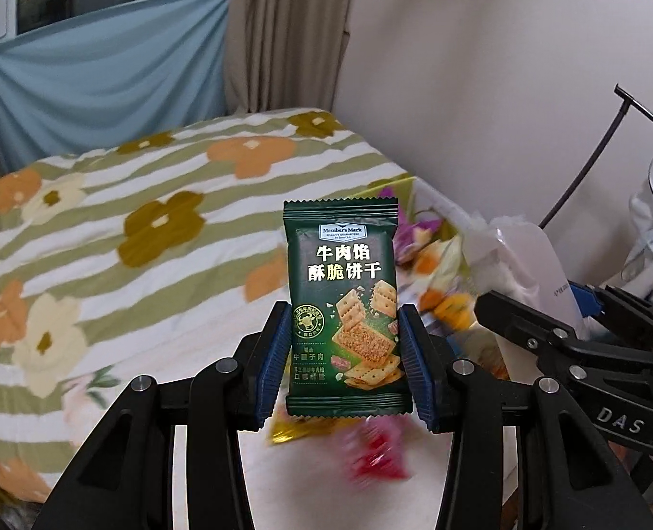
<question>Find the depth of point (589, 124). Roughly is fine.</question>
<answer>0.51 m or so.</answer>
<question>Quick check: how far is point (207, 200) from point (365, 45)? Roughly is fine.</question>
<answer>My estimate is 0.98 m.</answer>
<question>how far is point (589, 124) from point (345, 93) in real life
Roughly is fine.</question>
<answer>It's about 1.15 m.</answer>
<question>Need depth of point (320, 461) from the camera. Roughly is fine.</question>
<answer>Its depth is about 0.31 m.</answer>
